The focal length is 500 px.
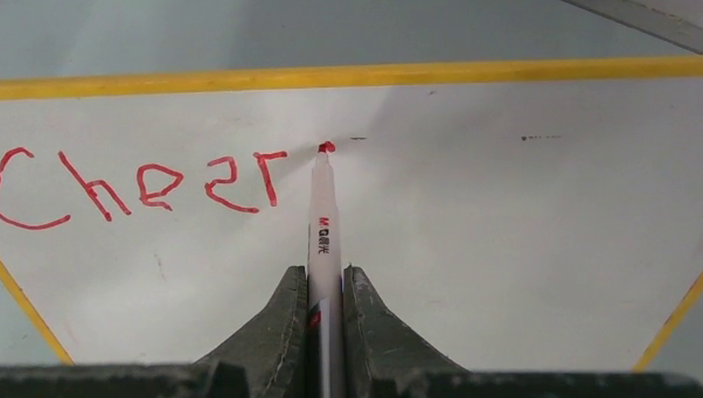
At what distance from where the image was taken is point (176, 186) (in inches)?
8.17

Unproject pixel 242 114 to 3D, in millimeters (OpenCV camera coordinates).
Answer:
(-41, -31, 185)

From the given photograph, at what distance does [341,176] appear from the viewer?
20.6 cm

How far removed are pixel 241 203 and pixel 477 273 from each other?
11.8 centimetres

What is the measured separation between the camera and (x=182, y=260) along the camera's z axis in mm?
237

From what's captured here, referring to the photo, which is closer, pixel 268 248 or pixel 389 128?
pixel 389 128

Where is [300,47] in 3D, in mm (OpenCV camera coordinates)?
(-43, -127, 424)

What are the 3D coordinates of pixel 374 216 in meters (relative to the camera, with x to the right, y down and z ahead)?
(0.010, 0.008, 0.221)

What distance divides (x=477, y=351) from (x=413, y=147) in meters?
0.151

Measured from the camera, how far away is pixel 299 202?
0.706 ft

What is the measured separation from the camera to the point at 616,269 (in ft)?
0.810

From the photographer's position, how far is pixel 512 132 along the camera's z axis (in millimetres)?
194

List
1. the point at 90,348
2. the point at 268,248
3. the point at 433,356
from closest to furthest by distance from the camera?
the point at 433,356, the point at 268,248, the point at 90,348

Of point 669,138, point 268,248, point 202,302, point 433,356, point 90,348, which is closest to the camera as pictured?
point 433,356

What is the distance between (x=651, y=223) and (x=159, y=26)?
39.1 cm

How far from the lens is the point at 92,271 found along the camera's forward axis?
24.0cm

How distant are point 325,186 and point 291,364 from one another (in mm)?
106

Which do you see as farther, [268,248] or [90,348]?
[90,348]

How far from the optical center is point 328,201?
0.562 ft

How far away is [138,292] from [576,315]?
231 millimetres

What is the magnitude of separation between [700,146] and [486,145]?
8.4 cm

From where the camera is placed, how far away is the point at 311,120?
0.616 ft
